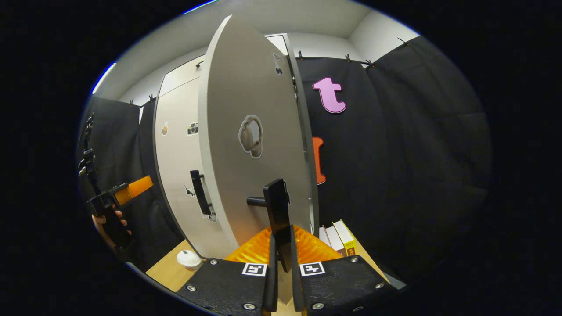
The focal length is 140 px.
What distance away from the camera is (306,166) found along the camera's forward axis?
33.5 centimetres

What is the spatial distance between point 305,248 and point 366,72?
1243 mm

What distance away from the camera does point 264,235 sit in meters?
0.116

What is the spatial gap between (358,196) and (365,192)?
0.167 feet

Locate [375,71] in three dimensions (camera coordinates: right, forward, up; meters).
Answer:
(0.692, 0.647, 0.752)

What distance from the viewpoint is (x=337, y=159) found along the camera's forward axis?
778 mm

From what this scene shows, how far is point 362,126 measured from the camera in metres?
0.742

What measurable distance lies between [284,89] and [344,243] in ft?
1.912

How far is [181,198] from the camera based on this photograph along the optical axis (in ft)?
1.270

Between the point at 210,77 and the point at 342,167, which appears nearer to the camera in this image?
the point at 210,77

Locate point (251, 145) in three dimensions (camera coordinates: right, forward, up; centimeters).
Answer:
(-3.7, 16.6, 2.2)

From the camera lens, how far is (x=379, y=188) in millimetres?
756

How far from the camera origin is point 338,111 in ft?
2.439

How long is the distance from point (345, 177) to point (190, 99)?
882mm

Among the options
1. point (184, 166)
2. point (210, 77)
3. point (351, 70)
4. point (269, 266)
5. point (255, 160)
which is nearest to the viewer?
point (269, 266)

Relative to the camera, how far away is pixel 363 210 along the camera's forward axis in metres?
0.783

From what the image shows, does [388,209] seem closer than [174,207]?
No
